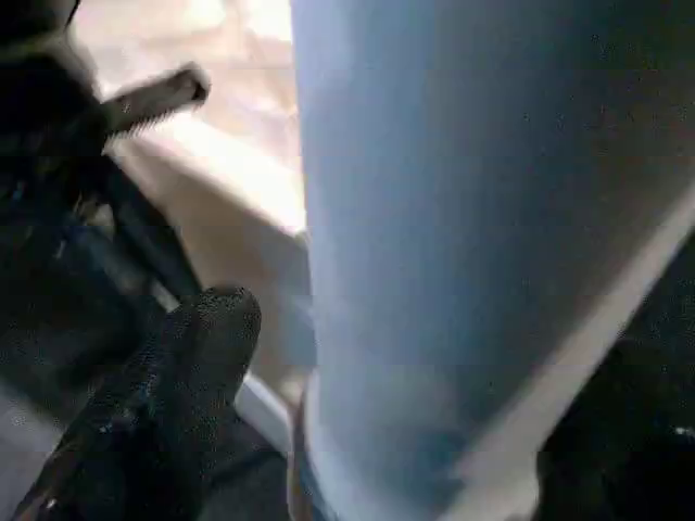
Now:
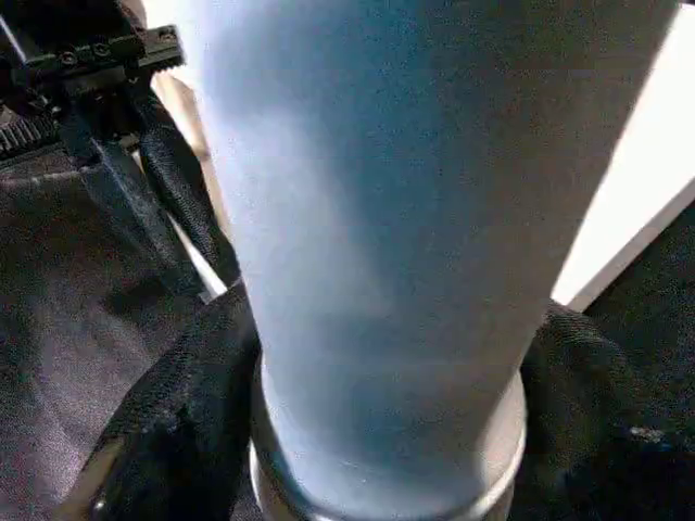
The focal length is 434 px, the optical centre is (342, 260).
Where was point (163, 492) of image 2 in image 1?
on the gripper
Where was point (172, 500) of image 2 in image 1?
on the gripper
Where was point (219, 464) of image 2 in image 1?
on the gripper
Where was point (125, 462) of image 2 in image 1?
on the gripper
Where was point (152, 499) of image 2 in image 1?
on the gripper
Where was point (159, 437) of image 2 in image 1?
on the gripper
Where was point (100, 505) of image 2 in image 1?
on the gripper
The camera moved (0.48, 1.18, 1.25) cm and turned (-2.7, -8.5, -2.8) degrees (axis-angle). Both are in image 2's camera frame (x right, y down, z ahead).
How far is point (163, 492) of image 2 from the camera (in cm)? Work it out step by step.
Match in image 1: it moves with the camera, so can't triangulate
Depth by eye ≈ 6.1 cm
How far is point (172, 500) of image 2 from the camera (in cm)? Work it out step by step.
Match in image 1: it moves with the camera, so can't triangulate
Depth by eye ≈ 6.2 cm
